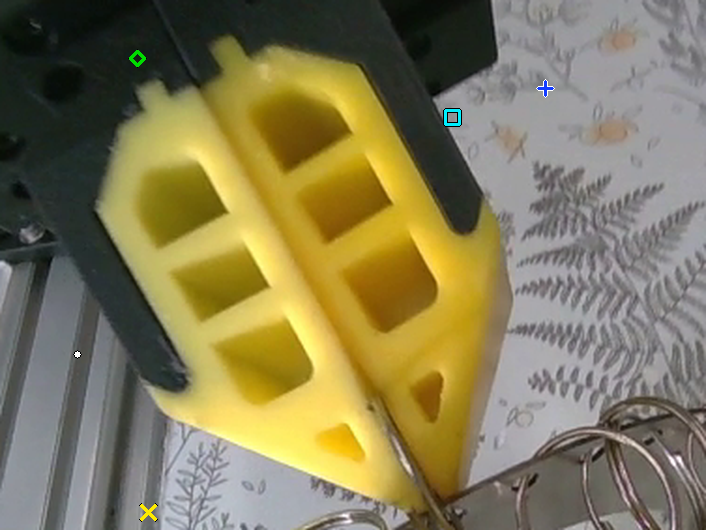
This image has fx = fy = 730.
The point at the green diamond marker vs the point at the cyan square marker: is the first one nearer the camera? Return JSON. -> {"value": true}
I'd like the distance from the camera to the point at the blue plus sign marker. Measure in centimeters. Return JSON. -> {"value_cm": 33.6}
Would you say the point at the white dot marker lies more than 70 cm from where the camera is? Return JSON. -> {"value": false}
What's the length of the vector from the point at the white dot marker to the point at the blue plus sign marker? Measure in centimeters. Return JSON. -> {"value_cm": 23.9}
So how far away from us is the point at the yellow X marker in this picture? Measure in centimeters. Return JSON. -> {"value_cm": 27.6}
